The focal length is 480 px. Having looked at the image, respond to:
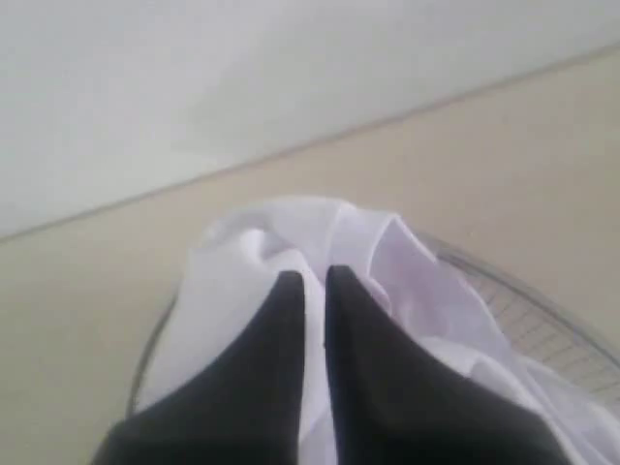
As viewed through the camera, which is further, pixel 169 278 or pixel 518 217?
pixel 169 278

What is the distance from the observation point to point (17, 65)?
9.72 inches

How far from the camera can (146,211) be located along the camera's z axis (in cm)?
35.0

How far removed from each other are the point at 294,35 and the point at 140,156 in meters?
0.139

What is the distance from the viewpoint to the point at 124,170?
0.339 metres

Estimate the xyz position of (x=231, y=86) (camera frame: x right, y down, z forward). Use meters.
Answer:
(-0.047, -0.075, 0.289)

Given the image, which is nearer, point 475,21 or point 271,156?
point 475,21

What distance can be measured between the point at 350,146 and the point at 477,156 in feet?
0.266

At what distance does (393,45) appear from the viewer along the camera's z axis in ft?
0.914

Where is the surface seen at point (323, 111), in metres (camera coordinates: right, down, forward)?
(0.010, -0.066, 0.317)

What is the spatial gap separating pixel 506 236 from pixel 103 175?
26.8cm

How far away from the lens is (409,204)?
0.294 metres

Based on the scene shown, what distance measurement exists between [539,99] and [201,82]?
0.659ft

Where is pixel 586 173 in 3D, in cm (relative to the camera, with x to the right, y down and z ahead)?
(15.2, -2.0, 26.4)

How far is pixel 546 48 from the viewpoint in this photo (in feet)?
0.963

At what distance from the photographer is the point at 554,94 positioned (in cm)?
28.7

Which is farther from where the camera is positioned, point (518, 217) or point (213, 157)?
point (213, 157)

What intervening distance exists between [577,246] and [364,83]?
0.502ft

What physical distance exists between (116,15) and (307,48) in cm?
10.0

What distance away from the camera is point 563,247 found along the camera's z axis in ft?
0.840

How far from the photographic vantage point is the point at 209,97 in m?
0.293
